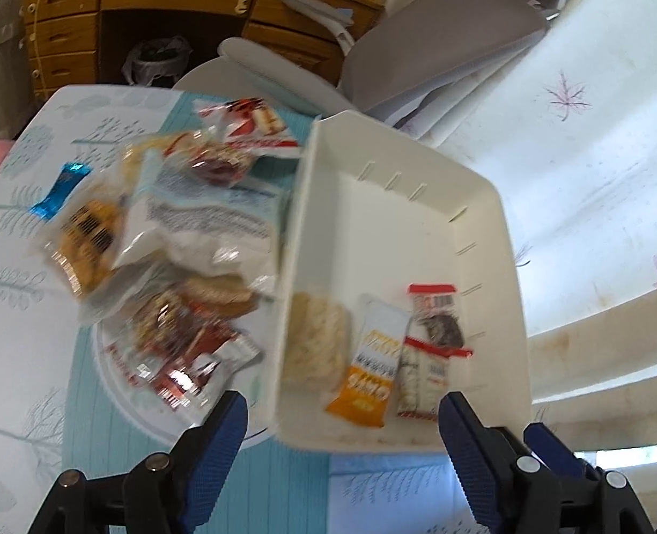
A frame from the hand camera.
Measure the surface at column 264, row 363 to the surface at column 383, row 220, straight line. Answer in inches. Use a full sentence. The direct distance between the surface at column 264, row 363 and the surface at column 383, row 220 works out to 8.7 inches.
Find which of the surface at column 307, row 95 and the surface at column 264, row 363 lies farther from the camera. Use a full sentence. In terms of distance to the camera, between the surface at column 307, row 95 and the surface at column 264, row 363 the larger belongs to the surface at column 307, row 95.
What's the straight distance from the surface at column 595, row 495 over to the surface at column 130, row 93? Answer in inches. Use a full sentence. A string stretched from the surface at column 595, row 495 to the surface at column 130, row 93 would measure 21.1 inches.
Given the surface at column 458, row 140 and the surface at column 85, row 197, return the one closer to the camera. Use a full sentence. Comparing how far the surface at column 458, row 140 and the surface at column 85, row 197 are from the camera, the nearer is the surface at column 85, row 197.
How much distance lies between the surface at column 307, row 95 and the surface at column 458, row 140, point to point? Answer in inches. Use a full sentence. The estimated distance from the surface at column 458, row 140 to the surface at column 307, row 95 is 9.6 inches.
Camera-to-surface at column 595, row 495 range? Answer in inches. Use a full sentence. Looking through the camera, the surface at column 595, row 495 is about 1.9 inches away.
